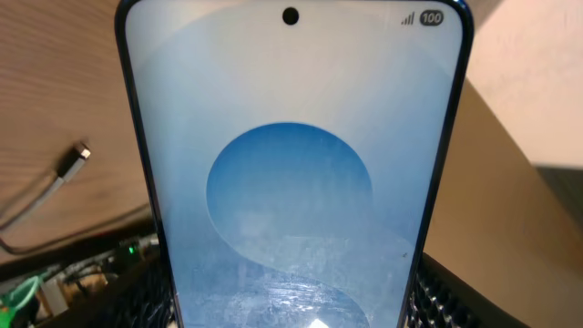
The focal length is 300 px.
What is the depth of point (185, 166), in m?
0.075
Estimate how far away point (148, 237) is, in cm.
53.8
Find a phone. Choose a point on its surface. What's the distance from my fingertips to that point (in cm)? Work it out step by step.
Where the fingertips would meet: at (290, 269), depth ~ 9.5 cm
Phone: at (294, 92), depth ~ 6.6 cm
Forward = object depth - fingertip depth = 6.6 - 9.5 = -2.9 cm
Right of the fingertips ~ 0.1 cm
Down from the fingertips ~ -5.0 cm
Total distance = sqrt(forward**2 + right**2 + down**2) = sqrt((-2.9)**2 + 0.1**2 + (-5.0)**2) = 5.8 cm
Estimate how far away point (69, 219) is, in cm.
32.1
